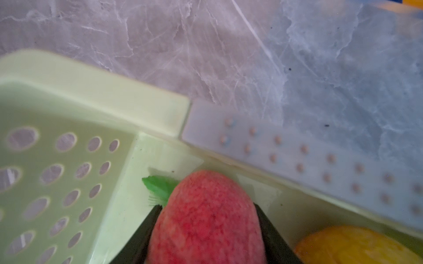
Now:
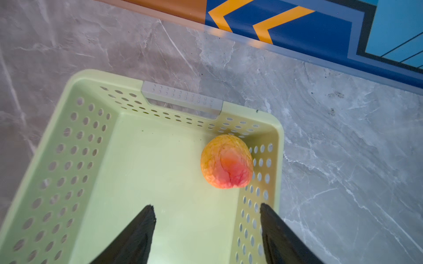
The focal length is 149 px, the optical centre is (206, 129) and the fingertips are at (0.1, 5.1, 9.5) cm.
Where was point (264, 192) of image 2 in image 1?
out of view
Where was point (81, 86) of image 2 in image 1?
[20, 101]
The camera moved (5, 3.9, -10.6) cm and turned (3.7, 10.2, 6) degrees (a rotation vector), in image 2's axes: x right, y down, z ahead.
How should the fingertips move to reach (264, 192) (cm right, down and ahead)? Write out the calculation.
Same point in image 1: out of view, so can't triangulate
Depth ~ 15.1 cm
Right of the camera ~ 5.9 cm
Down from the camera ~ 6.0 cm
Offset = (right, down, depth) - fingertips = (5.9, 6.0, 15.1) - (0.1, 5.1, 9.5) = (5.8, 0.9, 5.6) cm
Is that point where the fingertips would close? no
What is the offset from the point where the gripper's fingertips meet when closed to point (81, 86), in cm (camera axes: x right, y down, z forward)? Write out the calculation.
Same point in image 1: (20, 101)
Lens distortion: small
With the camera's turn undone = (20, 101) rotated by (-3.7, -10.2, -6) degrees = (-69, 131)
Shift in x = -69 - 81 = -150 px
Pixels from centre = -69 - 206 = -275 px
Depth = (focal length * move right - pixels from centre * move ahead) / shift = (149 * 5 - (-275) * (-10.6)) / (-150) = (745 - 2915) / (-150) = -2170 / (-150) = 14.5 cm
Right of the camera ~ -12.3 cm
Down from the camera ~ -3.9 cm
Offset = (right, down, depth) - fingertips = (-12.3, -3.9, 14.5) - (0.1, 5.1, 9.5) = (-12.4, -9.0, 5.0) cm
Is that point where the fingertips would close? no
